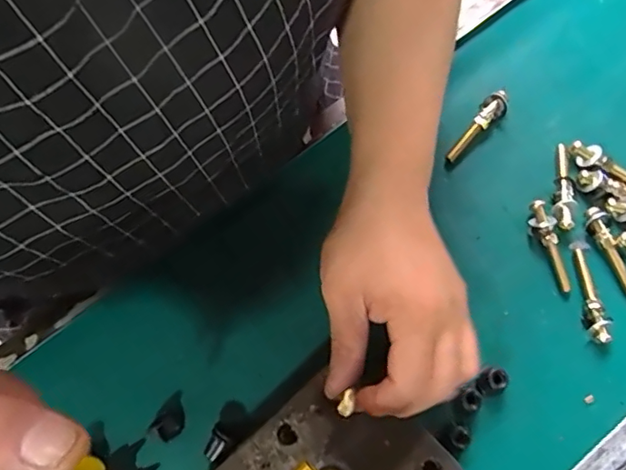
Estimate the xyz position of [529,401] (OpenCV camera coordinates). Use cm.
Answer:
(13.8, 10.6, 32.4)

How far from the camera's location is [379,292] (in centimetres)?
26.2

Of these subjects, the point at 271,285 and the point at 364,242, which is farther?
the point at 271,285

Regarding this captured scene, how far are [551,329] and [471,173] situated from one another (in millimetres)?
119

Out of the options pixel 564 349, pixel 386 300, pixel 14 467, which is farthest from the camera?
pixel 564 349

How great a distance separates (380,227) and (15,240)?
158 millimetres

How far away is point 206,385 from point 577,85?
13.29 inches

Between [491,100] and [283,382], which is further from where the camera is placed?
[491,100]

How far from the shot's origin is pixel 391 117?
0.280 metres

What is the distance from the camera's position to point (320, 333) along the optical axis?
345 mm

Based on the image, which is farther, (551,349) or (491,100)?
(491,100)

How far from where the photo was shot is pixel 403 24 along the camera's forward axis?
0.902 ft

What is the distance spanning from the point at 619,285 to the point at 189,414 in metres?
0.294

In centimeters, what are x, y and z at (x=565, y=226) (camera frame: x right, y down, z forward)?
(17.0, -0.5, 34.7)

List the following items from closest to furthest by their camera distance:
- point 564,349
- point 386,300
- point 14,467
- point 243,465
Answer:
point 14,467 < point 386,300 < point 243,465 < point 564,349

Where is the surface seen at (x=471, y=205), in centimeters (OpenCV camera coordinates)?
(11.0, -2.0, 36.1)

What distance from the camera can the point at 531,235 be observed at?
35.0cm

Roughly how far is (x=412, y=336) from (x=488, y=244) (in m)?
0.131

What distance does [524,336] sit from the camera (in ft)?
1.099

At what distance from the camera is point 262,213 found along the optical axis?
35.3cm

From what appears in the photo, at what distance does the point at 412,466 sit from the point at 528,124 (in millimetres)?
247

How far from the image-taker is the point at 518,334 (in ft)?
1.102

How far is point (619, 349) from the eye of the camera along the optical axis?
1.078ft
